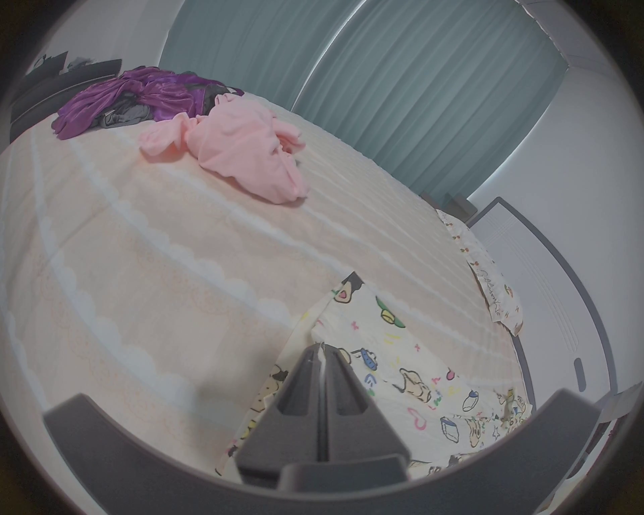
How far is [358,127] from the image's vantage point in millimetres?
1091

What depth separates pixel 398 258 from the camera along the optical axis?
0.286 m

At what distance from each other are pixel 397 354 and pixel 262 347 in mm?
109

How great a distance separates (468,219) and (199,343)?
165.7 centimetres

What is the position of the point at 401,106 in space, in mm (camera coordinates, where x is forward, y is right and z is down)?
(929, 582, -1084)

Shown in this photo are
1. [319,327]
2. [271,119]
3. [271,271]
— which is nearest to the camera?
[319,327]

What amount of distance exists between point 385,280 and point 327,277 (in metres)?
0.093

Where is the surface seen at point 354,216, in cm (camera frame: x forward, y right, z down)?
(29.9, 5.9, -7.3)

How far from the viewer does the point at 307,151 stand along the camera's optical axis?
1.406 ft

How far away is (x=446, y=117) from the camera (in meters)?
0.890

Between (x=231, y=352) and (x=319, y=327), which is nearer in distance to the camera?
(x=231, y=352)

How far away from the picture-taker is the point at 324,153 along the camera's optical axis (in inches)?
19.42

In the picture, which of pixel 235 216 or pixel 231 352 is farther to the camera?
pixel 235 216

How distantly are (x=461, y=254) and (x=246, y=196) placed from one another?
0.879 m

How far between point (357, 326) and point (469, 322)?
35.7cm

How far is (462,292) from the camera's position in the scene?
1.260ft

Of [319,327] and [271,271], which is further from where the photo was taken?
[271,271]

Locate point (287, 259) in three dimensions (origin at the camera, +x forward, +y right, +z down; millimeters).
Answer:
(164, -31, 2)

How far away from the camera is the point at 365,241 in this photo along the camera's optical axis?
26.1 centimetres

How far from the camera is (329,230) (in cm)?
23.1

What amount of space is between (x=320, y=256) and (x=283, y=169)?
0.372 ft

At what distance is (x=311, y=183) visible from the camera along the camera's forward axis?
30.2cm

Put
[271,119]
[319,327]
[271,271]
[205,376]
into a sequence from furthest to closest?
1. [271,119]
2. [271,271]
3. [319,327]
4. [205,376]
